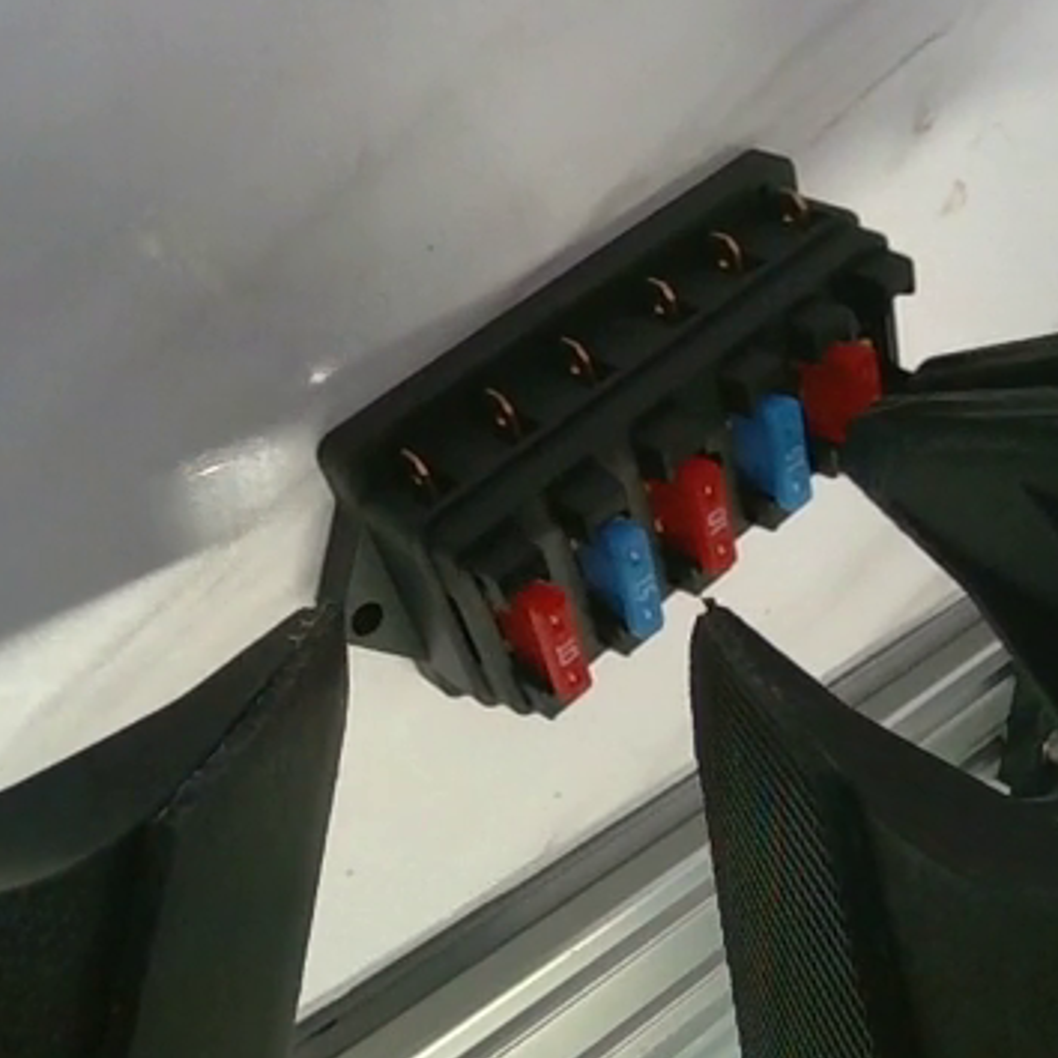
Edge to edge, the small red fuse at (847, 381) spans 11 millimetres.
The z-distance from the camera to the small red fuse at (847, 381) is 174 millimetres.
